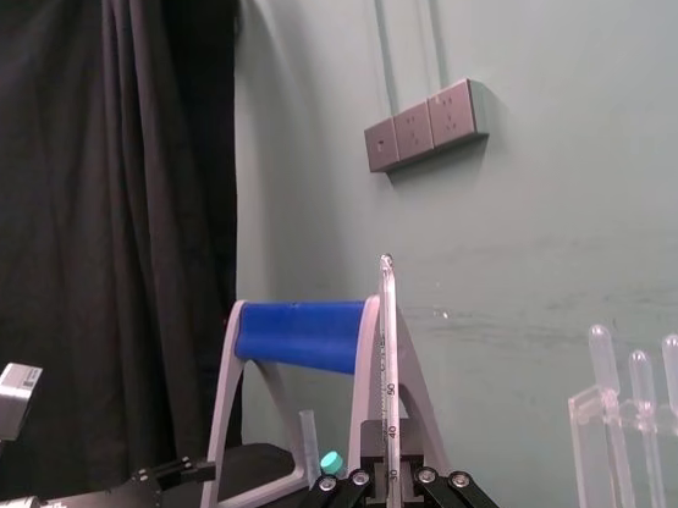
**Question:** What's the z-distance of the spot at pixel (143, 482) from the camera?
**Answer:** 17.9 inches.

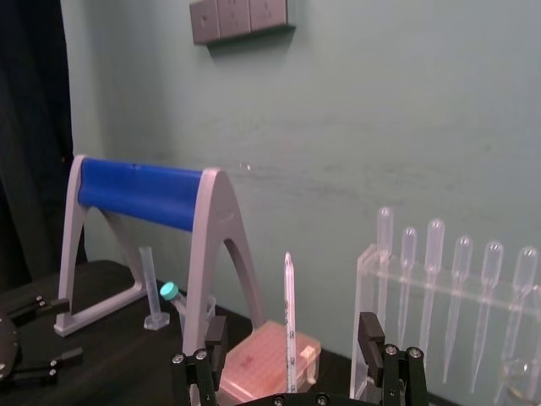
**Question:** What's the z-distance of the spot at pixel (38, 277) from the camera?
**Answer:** 32.9 inches.

